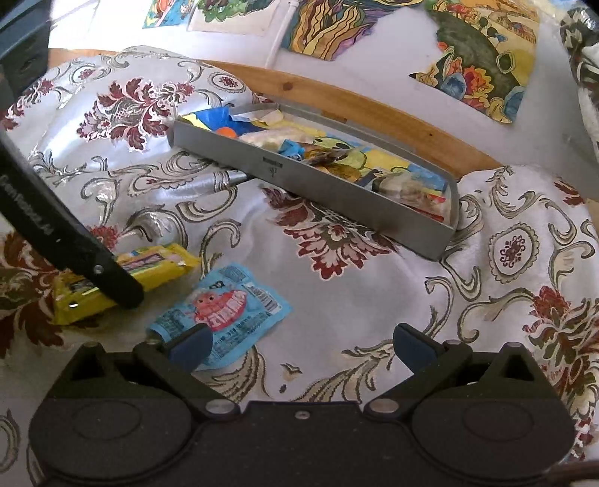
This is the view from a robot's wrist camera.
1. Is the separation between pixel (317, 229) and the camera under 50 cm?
yes
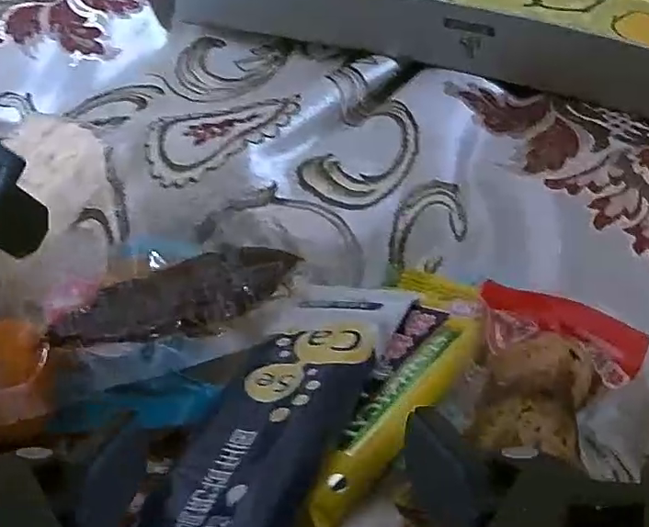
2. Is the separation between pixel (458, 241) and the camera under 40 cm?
yes
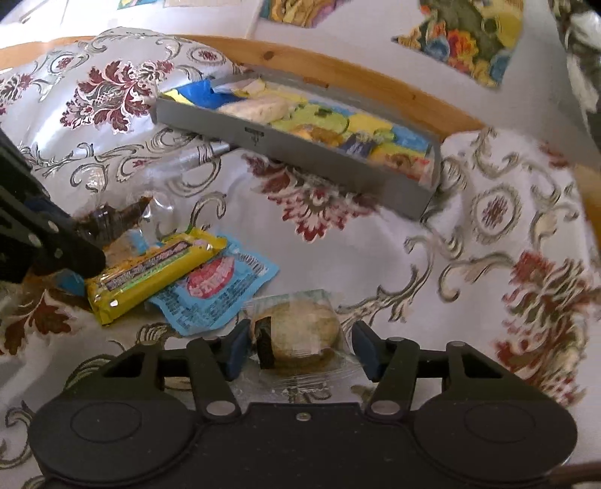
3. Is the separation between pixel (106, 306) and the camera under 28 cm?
yes
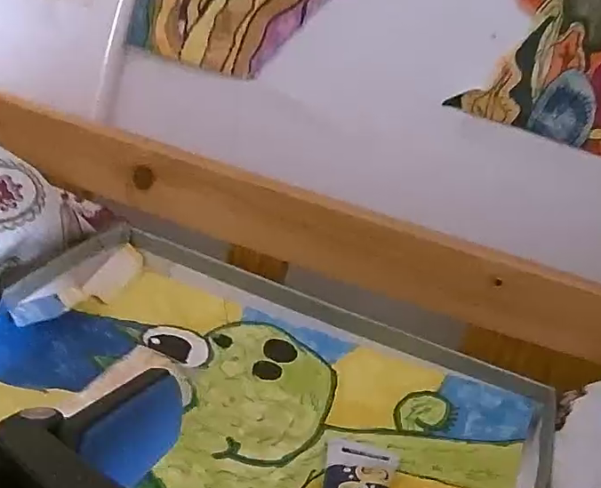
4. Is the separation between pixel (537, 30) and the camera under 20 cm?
no
